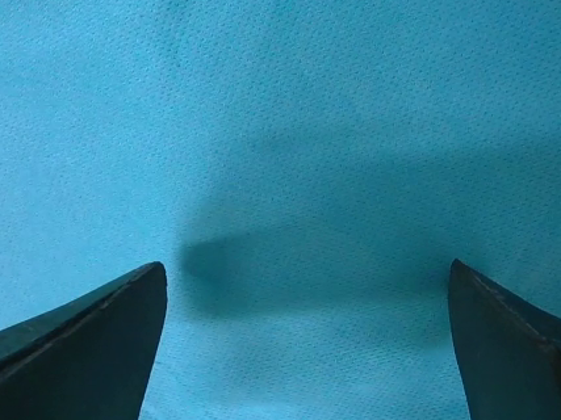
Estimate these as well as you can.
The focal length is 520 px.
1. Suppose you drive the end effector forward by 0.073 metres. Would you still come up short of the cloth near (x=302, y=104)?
Nope.
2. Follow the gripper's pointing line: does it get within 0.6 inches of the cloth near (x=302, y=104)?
Nope.
